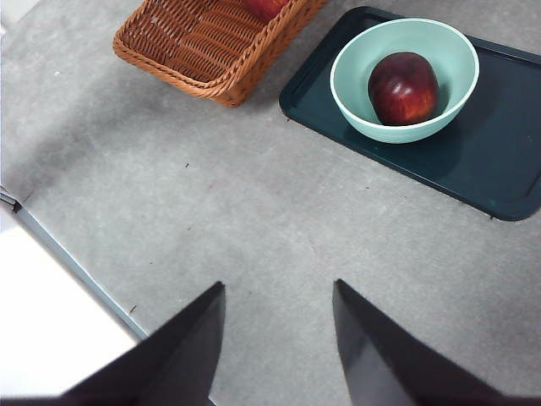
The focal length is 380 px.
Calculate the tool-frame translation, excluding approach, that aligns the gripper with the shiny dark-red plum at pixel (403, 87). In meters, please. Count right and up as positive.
(0.104, 0.046)
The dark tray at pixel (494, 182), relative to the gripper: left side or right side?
right
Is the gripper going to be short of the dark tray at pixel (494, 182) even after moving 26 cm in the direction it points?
no
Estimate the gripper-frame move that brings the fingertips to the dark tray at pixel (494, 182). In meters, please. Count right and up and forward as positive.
(0.182, -0.029, 0.201)
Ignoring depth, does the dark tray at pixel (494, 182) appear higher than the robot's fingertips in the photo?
yes
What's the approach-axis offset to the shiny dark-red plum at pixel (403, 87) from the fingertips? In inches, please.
8.9
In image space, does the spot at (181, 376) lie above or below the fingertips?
below
